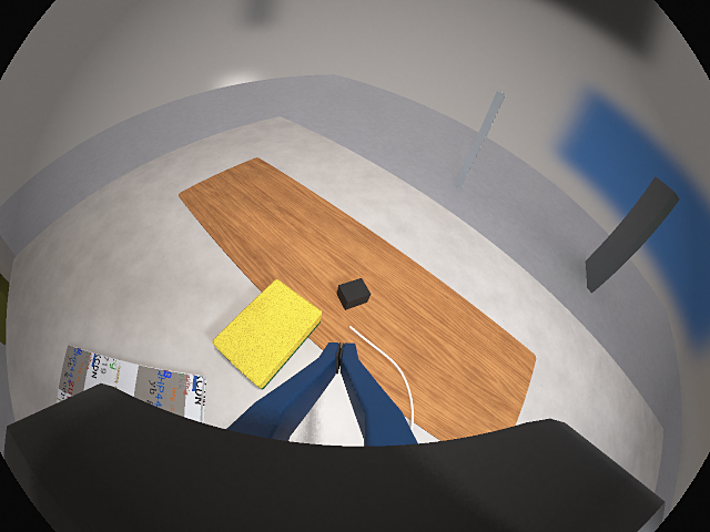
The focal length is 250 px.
side shift to align with the sponge at <267, 333> = left 0.086 m
jaws-to-block at <353, 294> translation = right 0.002 m; up 0.014 m; forward 0.166 m
Camera frame vertical offset sign from the gripper's centerline for the spot at pixel <209, 253> = up
required lateral move for the spot at pixel <466, 381> = right
fingertip-to-spot at pixel <188, 380> lateral offset = left 0.174 m
the spot at pixel <209, 253> side relative to gripper (left/right) = left
the sponge at <267, 333> depth along approach from the gripper tips = 0.105 m
the spot at pixel <466, 381> approach depth from the fingertips = 0.139 m
